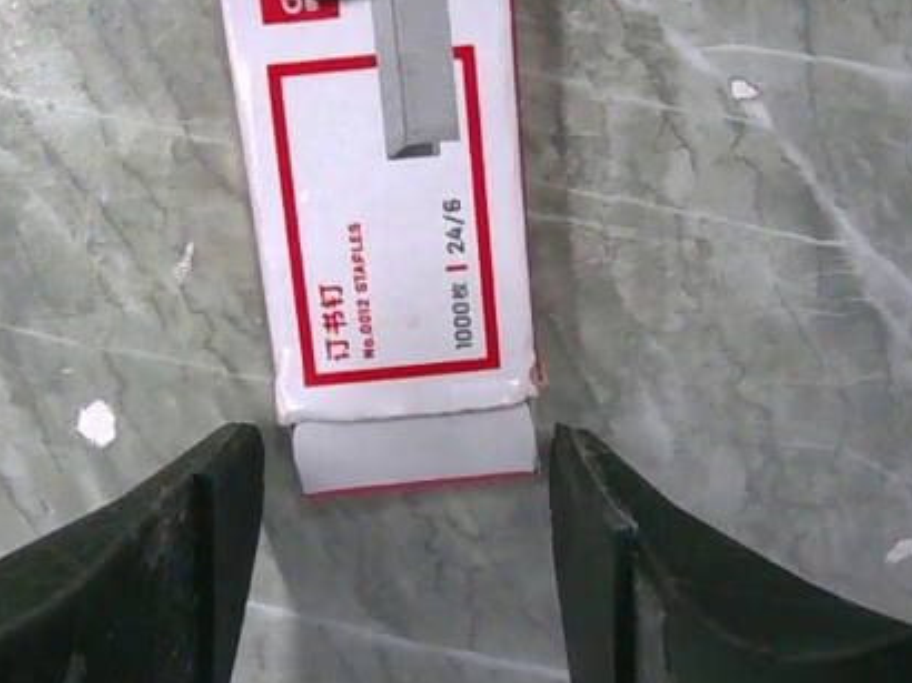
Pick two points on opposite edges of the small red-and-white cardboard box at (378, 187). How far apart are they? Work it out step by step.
Physical size ≈ 3.7 cm
Edge pixels: (253, 200), (521, 174)
Size in the image = √((521 − 253)² + (200 − 174)²) = 269 px
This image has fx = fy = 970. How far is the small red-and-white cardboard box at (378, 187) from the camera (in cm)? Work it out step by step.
Depth = focal length × physical size / size in the image = 970 × 3.7 / 269 = 13.3 cm
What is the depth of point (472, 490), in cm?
15.5
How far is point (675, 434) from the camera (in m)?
0.15
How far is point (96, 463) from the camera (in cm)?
15.4
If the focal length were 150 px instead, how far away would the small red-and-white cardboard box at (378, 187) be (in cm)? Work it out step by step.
Depth = focal length × physical size / size in the image = 150 × 3.7 / 269 = 2.1 cm
